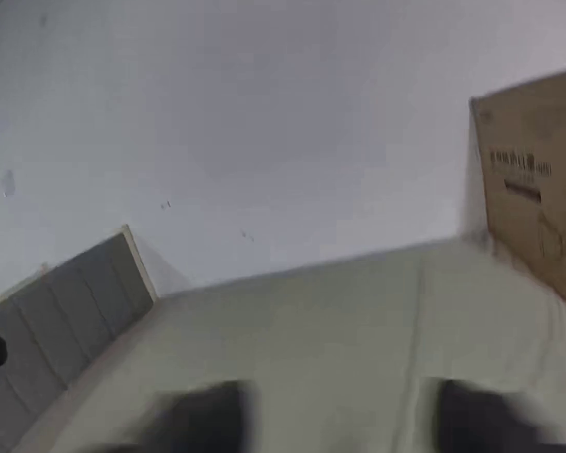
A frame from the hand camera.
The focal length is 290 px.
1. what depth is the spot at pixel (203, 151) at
I'd say 112.2 cm.
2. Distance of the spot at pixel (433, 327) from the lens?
Around 53.4 cm.
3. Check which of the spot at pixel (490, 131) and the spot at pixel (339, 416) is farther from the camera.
Looks like the spot at pixel (490, 131).
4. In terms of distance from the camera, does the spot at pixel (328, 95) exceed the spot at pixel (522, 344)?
yes
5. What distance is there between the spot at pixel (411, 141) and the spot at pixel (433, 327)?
66.5 cm or so.
